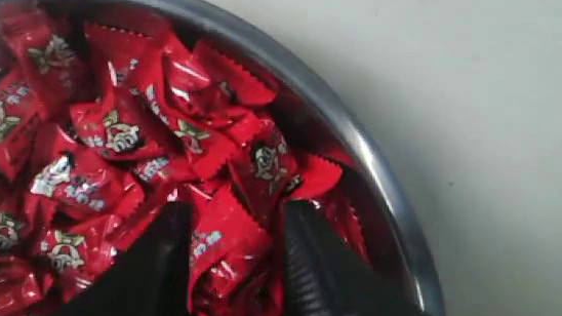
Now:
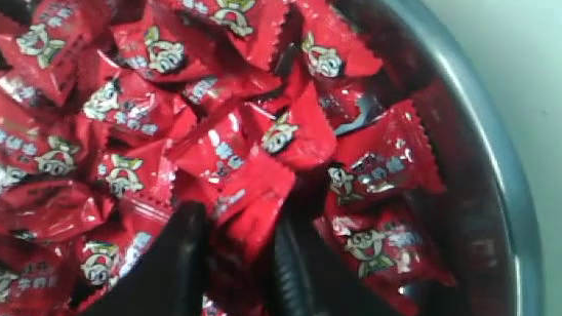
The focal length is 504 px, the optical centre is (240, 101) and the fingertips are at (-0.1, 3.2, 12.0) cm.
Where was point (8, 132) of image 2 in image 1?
out of view
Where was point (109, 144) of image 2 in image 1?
[54, 221]
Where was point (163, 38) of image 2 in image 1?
[122, 121]
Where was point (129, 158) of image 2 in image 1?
[72, 234]
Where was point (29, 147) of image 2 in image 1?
out of view
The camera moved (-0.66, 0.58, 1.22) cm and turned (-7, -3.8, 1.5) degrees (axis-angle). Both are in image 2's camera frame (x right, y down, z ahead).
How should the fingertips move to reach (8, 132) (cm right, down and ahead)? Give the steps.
In image 1: out of view, so can't triangulate
Depth ~ 15.2 cm
Right of the camera = (x - centre x) * depth / focal length = (8 - 240) * 15.2 / 504 = -7.0 cm
Down from the camera = (y - centre y) * depth / focal length = (132 - 101) * 15.2 / 504 = 0.9 cm
From the fingertips = (right, down, depth) - fingertips = (-7.0, 0.9, 15.2) - (-0.1, 3.2, 12.0) = (-6.9, -2.3, 3.2) cm
Would closing now pinch that exact spot? no
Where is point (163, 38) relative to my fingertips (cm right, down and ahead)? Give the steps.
In image 1: (122, 121)
Lens distortion: small
Corrected for the turn = (122, 121) rotated by (7, 3.8, -1.5) degrees = (156, 62)
Parallax in y = 62 - 38 = 24 px
Pixels from centre = 62 - 101 = -39 px
Depth = (focal length * move down - pixels from centre * move ahead) / parallax = (504 * 0.58 - (-39) * 1.22) / 24 = (292.32 - (-47.58)) / 24 = 339.9 / 24 = 14.2 cm
Right of the camera = (x - centre x) * depth / focal length = (163 - 240) * 14.2 / 504 = -2.2 cm
Down from the camera = (y - centre y) * depth / focal length = (38 - 101) * 14.2 / 504 = -1.8 cm
From the fingertips = (right, down, depth) - fingertips = (-2.2, -1.8, 14.2) - (-0.1, 3.2, 12.0) = (-2.1, -5.0, 2.2) cm
Would closing now pinch that exact spot? no
